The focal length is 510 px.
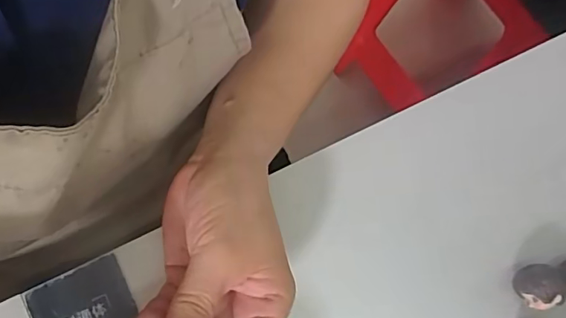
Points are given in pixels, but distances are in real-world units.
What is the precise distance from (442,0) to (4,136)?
4.179 ft

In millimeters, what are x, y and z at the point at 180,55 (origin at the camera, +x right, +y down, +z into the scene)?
(-53, -51, 255)

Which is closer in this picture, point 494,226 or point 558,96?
point 494,226

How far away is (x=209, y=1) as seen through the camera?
9.83 inches

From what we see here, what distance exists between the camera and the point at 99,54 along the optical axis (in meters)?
0.21

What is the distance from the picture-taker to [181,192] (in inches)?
10.23

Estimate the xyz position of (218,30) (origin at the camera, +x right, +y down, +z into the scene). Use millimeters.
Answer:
(-35, -65, 265)

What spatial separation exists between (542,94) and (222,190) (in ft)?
0.88

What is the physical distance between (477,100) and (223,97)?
0.19 meters

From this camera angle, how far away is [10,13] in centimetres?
19.6

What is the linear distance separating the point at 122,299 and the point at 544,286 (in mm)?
235

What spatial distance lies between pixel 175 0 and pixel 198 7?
16 mm

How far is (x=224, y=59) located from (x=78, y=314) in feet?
0.56

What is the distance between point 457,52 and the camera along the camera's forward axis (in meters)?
1.18

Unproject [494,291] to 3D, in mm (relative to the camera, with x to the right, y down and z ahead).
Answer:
(124, 81, 319)

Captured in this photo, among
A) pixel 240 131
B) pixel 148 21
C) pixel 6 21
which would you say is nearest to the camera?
pixel 6 21

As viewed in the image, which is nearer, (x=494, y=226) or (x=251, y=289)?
(x=251, y=289)

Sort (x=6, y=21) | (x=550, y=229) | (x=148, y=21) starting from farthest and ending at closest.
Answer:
(x=550, y=229), (x=148, y=21), (x=6, y=21)

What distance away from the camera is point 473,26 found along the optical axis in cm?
120.0

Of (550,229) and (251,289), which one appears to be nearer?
(251,289)

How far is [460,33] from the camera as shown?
3.976ft

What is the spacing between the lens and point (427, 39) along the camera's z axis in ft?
4.12

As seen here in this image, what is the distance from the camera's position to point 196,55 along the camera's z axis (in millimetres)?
263
